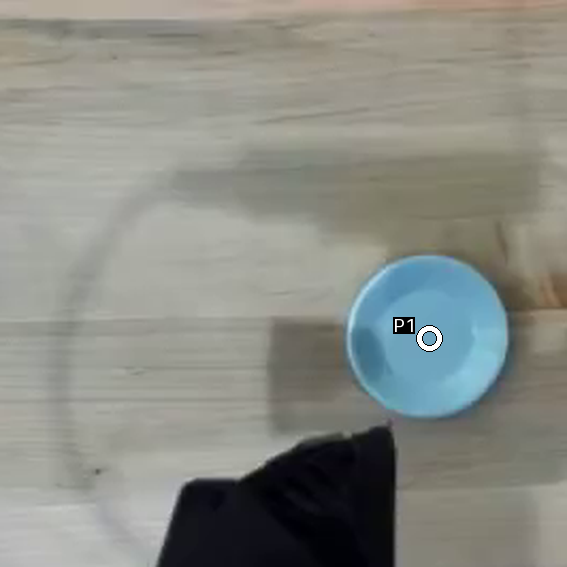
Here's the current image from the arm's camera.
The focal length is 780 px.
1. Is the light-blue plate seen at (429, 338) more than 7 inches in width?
no
